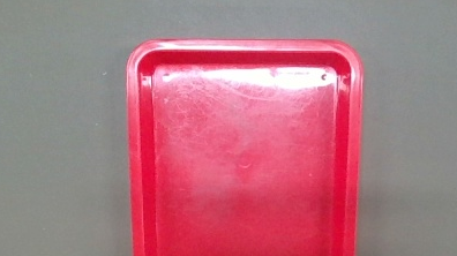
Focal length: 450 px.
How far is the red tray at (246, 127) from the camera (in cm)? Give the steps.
True span: about 26.1 cm
Edge pixels: (132, 181), (357, 181)
Span in pixels = 357 - 132 = 225 px
Distance from the camera = focal length * true span / span in pixels = 450 * 26.1 / 225 = 52.2 cm
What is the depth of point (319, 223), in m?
0.55
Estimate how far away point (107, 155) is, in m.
0.54
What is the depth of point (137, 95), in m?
0.50
